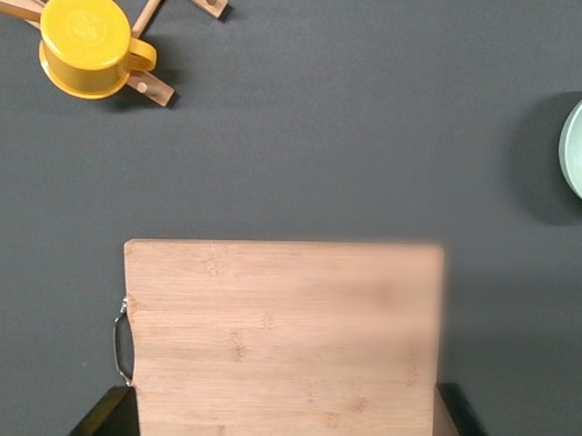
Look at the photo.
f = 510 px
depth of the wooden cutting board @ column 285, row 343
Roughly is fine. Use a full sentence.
The distance from the camera to the wooden cutting board @ column 285, row 343 is 54cm.
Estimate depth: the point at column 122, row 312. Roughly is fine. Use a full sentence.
From where the picture was taken, the point at column 122, row 312 is about 55cm away.
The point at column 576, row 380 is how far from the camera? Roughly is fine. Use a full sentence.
From the lens, the point at column 576, row 380 is about 53cm away.
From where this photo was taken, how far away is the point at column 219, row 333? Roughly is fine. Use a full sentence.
The depth at the point at column 219, row 333 is 54cm.
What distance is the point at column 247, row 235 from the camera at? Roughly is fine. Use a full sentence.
In camera coordinates, the point at column 247, row 235 has a depth of 53cm.
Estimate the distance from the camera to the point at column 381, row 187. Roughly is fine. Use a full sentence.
The point at column 381, row 187 sits 52cm from the camera.
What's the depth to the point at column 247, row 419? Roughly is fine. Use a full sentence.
From the viewpoint of this photo, the point at column 247, row 419 is 55cm away.
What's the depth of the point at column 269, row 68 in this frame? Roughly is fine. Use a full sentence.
Seen from the camera, the point at column 269, row 68 lies at a depth of 51cm.
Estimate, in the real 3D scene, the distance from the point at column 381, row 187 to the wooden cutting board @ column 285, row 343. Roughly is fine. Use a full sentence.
The point at column 381, row 187 and the wooden cutting board @ column 285, row 343 are 19cm apart.
